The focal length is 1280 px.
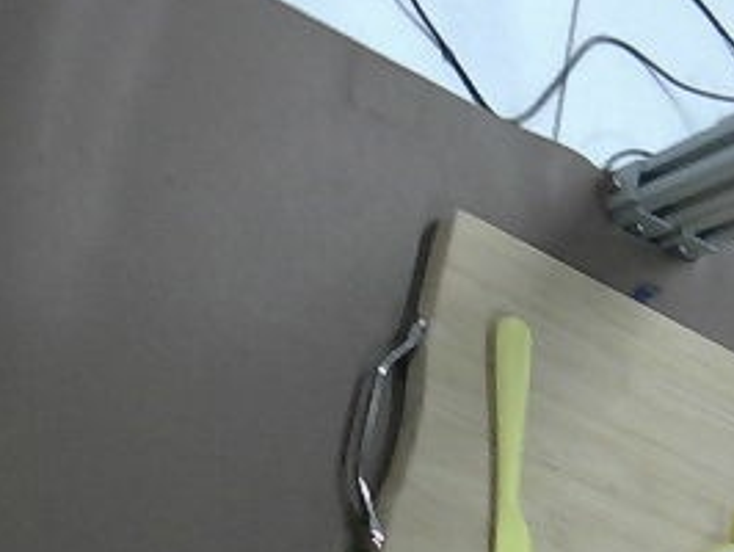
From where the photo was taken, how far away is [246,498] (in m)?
0.57

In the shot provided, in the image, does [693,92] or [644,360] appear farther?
[693,92]

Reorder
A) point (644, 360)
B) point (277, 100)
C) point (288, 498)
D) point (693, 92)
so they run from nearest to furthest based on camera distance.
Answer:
point (288, 498) → point (277, 100) → point (644, 360) → point (693, 92)

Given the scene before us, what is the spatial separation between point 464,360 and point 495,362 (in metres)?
0.02

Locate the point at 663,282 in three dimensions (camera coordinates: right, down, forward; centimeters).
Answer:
(16.8, 0.4, 73.7)

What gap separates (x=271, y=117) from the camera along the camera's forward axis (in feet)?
2.07

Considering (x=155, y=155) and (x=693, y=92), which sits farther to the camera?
(x=693, y=92)

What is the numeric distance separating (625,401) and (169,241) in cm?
26.0

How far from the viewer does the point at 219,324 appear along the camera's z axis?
586 millimetres

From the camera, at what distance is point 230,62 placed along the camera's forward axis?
625mm

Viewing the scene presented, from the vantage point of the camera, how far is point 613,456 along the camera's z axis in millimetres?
668

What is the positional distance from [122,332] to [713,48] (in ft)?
1.91

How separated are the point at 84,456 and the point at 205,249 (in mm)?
114

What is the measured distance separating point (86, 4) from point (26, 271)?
0.13m

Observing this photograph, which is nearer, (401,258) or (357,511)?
(357,511)

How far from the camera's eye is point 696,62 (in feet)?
3.15

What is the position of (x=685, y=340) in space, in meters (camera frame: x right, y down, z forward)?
(0.176, 0.036, 0.718)

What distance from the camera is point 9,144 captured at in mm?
555

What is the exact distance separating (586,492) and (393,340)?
12.7cm

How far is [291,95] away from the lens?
0.64 m

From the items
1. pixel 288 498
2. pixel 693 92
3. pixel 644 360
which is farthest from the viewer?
pixel 693 92

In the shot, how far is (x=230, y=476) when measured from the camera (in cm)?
56.9

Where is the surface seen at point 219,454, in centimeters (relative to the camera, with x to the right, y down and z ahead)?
(-6.6, 8.0, 56.9)
